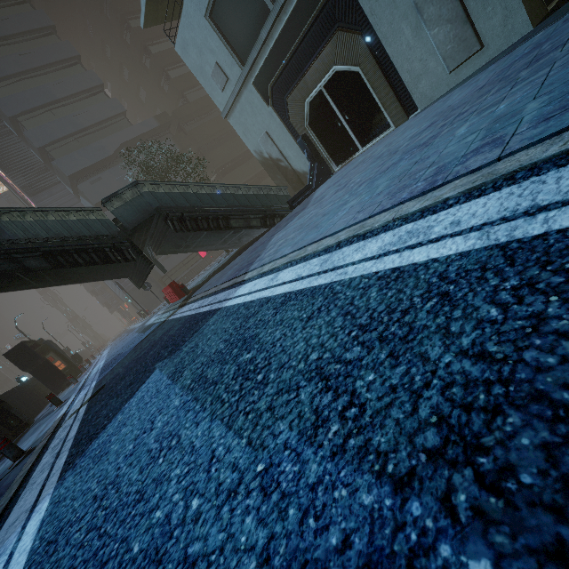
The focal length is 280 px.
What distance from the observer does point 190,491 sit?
4.54 feet

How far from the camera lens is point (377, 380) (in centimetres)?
116

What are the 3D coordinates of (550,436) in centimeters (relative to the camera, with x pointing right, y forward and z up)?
(62, 66, -35)

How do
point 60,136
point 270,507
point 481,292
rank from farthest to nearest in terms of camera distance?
point 60,136, point 481,292, point 270,507

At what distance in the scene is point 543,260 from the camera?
1.10 meters

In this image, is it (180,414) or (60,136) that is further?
(60,136)

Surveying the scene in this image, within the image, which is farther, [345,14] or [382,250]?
[345,14]

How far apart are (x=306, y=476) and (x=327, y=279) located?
170cm

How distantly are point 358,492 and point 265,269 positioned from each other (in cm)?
418

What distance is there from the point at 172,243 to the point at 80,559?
1170 cm

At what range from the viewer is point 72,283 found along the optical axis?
11719 mm

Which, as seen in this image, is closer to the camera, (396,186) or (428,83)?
(396,186)

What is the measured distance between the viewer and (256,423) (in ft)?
4.84

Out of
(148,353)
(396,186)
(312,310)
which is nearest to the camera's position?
(312,310)

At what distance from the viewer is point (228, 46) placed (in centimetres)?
1309

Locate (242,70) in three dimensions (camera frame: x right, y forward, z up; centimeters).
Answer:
(-198, 1337, 1005)

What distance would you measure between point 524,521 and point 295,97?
1499 centimetres

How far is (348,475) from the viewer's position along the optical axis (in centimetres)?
91

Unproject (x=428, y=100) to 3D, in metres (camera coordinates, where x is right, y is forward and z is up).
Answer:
(4.93, 9.77, 6.30)

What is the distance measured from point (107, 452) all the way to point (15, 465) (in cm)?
551

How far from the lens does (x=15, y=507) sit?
3383 mm

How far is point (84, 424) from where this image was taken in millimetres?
4562

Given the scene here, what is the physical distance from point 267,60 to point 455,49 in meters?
7.65
